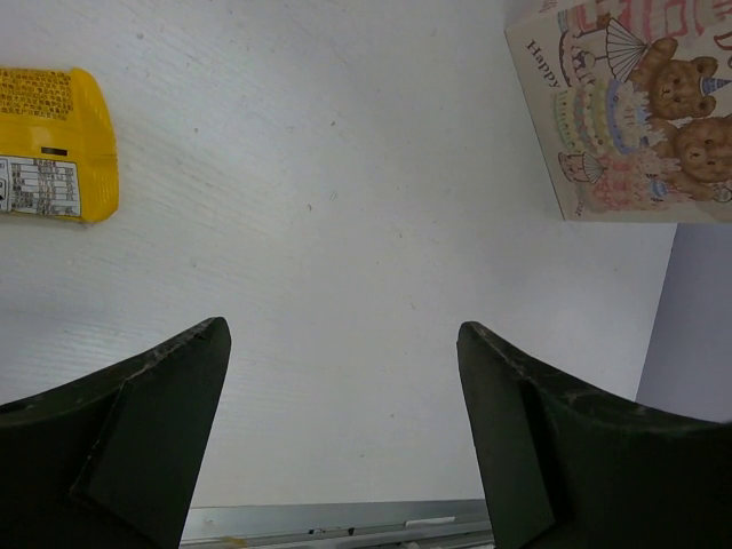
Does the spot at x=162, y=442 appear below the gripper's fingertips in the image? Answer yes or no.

Yes

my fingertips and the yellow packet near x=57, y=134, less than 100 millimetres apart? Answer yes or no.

No

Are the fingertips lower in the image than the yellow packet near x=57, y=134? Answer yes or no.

Yes

